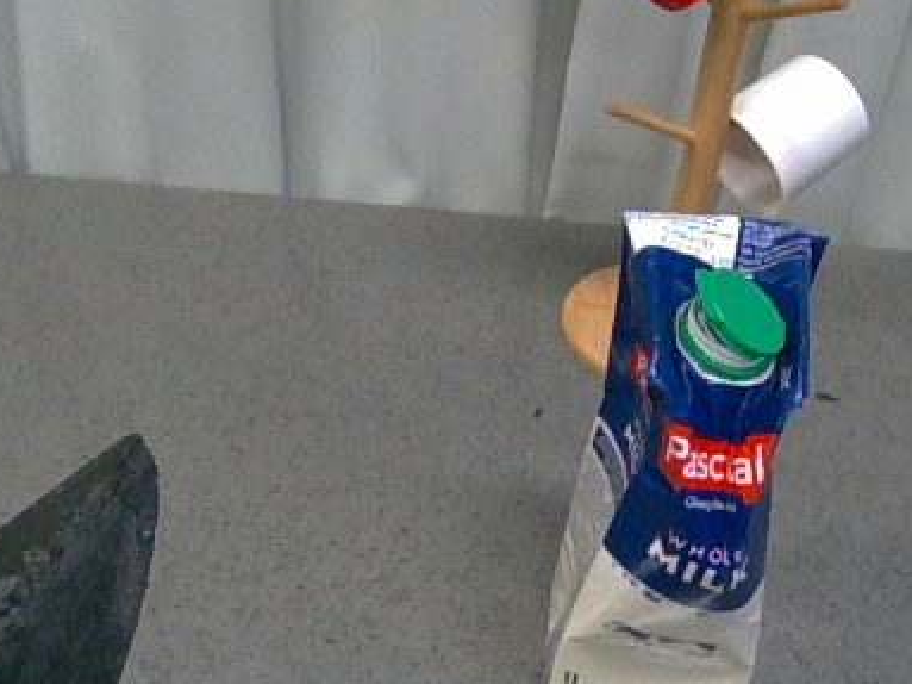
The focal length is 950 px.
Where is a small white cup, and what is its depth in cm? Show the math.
Pixel: (796, 122)
Opposite edges: (722, 181), (848, 80)
Apparent size = √((848 - 722)² + (181 - 80)²) = 161 px
Physical size ≈ 8.6 cm
Depth = focal length × physical size / apparent size = 950 × 8.6 / 161 = 50.7 cm
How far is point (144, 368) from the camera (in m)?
0.548
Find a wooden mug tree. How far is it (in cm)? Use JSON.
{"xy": [736, 10], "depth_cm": 47.0}
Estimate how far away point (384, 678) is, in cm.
38.8
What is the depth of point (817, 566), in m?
0.452
